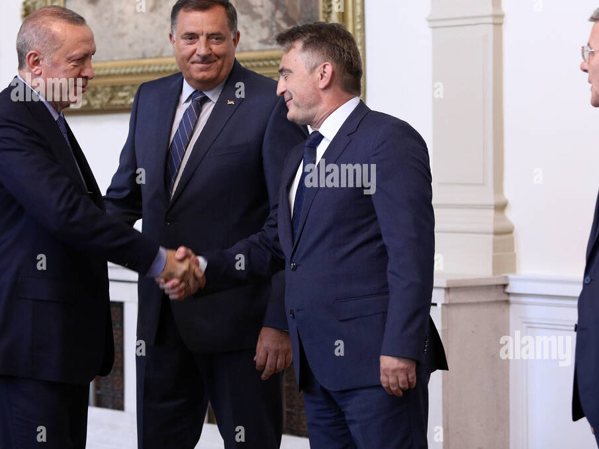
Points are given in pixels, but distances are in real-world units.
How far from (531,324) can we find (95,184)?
7.39 feet

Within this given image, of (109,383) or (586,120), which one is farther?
(109,383)

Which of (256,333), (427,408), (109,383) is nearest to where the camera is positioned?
(427,408)

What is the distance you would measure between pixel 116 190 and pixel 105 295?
1.99 feet

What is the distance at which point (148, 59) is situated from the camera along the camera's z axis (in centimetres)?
645

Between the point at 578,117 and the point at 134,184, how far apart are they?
6.84 feet

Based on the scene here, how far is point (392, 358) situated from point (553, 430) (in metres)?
2.11

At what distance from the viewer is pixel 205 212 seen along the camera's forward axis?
3.77m

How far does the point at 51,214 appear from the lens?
331cm

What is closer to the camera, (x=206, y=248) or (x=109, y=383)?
(x=206, y=248)

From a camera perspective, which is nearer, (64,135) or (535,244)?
(64,135)

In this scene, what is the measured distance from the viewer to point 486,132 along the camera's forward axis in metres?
5.00

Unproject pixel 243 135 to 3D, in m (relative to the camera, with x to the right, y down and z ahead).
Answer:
(-0.20, -0.32, 3.77)

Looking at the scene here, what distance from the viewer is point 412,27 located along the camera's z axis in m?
5.35

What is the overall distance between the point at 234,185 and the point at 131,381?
2.70 meters

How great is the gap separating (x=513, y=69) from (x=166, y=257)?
218 cm

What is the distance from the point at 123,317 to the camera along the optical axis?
6.20 metres

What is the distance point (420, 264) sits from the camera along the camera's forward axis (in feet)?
9.83

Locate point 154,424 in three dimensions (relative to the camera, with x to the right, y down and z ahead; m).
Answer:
(-0.52, 0.72, 3.77)

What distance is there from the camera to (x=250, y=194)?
378 centimetres

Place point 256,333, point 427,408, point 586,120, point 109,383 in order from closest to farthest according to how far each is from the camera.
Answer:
point 427,408 → point 256,333 → point 586,120 → point 109,383

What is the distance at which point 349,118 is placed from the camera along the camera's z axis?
3.22m

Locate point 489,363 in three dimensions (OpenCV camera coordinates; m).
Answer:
(0.90, 0.66, 4.89)
